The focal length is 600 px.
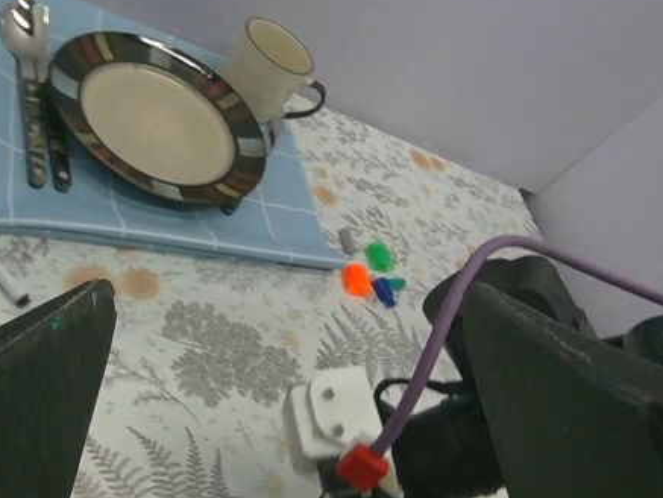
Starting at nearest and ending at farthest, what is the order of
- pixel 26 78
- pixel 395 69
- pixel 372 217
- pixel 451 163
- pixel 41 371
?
pixel 41 371 < pixel 26 78 < pixel 372 217 < pixel 395 69 < pixel 451 163

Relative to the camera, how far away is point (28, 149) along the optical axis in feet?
1.517

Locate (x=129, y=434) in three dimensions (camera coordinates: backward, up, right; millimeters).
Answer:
(-393, -124, -135)

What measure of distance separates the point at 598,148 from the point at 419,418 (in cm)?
81.3

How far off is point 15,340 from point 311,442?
0.209m

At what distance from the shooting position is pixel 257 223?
1.926 feet

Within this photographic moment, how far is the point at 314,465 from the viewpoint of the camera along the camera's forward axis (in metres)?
0.288

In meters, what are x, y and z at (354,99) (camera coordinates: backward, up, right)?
(-0.831, 0.209, 0.031)

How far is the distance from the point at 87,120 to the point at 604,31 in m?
0.695

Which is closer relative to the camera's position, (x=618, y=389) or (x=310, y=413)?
(x=618, y=389)

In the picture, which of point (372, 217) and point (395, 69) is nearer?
point (372, 217)

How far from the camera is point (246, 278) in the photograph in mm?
540

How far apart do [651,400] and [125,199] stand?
0.476 m

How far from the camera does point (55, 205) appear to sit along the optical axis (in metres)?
0.450

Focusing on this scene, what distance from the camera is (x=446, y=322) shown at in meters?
0.298

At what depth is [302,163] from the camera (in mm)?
702

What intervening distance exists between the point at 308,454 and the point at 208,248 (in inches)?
10.40

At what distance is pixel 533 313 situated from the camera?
0.122 meters

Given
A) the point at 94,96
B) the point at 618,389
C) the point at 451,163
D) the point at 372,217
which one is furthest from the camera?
the point at 451,163

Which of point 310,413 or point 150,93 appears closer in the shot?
point 310,413

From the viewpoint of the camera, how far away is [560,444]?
0.100 m

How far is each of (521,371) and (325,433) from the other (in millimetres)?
189

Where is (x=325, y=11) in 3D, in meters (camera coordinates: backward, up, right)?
(-0.714, 0.289, -0.008)
